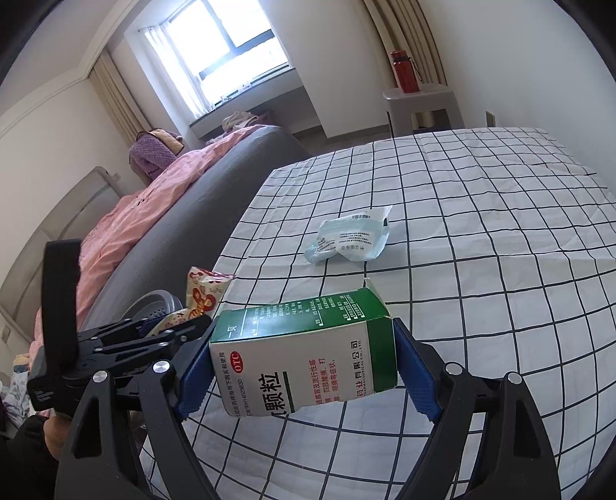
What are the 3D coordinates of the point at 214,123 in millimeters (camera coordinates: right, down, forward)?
(-1003, -1440, 2092)

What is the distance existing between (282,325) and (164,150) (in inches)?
82.31

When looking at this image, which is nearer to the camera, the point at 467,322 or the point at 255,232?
the point at 467,322

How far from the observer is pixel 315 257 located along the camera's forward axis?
10.60 inches

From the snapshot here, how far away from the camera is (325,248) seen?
269 millimetres

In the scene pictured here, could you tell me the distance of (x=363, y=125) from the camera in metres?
1.669

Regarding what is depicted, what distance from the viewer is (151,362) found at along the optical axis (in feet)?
0.363

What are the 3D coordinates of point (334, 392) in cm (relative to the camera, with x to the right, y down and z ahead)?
(1.1, 5.8, 9.0)

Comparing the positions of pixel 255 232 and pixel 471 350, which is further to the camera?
pixel 255 232

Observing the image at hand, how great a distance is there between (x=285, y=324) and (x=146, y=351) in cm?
9.6

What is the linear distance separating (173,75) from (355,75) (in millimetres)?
2021

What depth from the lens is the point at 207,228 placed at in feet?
2.085

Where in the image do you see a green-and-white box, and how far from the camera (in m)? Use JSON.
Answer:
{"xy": [304, 346], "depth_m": 0.092}

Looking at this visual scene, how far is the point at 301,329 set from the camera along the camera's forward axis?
9.5 centimetres

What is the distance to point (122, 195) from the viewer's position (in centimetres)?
187.5

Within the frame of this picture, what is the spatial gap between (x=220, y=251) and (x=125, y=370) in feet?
1.962

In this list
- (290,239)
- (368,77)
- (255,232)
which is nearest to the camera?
(290,239)

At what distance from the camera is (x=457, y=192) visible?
0.865ft
